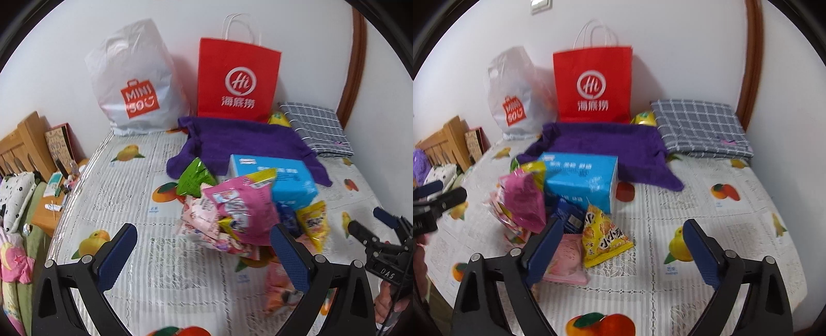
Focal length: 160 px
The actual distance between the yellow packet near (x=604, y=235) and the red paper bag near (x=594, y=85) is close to 39 centimeters.
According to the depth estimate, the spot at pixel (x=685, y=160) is 38 centimeters from the camera.
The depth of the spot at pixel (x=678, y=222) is 25 centimeters.
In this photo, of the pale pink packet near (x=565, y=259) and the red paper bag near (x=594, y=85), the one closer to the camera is the pale pink packet.
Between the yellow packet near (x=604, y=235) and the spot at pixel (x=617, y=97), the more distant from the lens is the spot at pixel (x=617, y=97).
